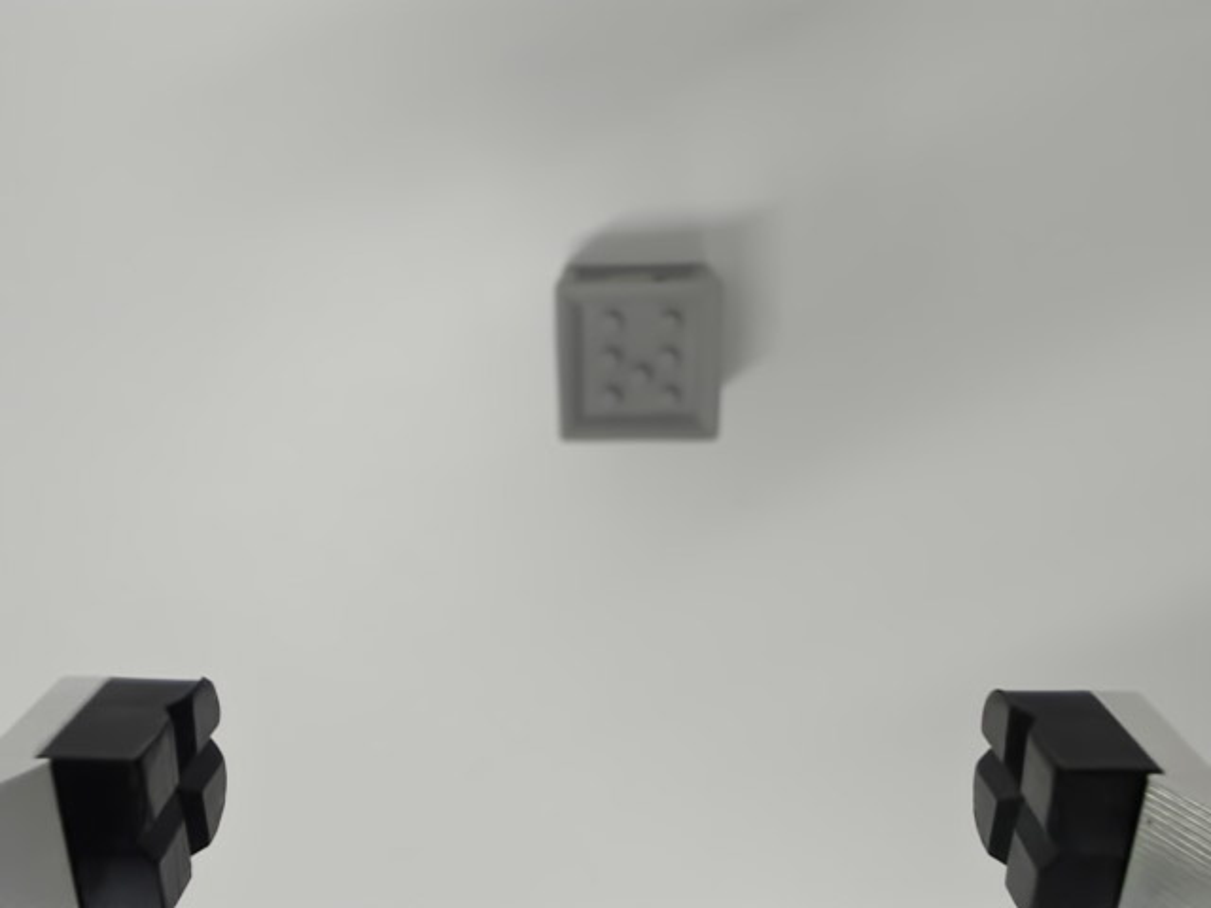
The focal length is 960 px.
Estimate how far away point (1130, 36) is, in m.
0.334
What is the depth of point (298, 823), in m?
0.441
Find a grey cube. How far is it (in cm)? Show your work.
Position in the image: (640, 326)
Opposite edges: (559, 351), (721, 351)
Apparent size = 721 − 559 = 162 px
Actual size ≈ 5.4 cm
Depth = focal length × actual size / apparent size = 960 × 5.4 / 162 = 32.0 cm
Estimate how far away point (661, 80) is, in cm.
34.2
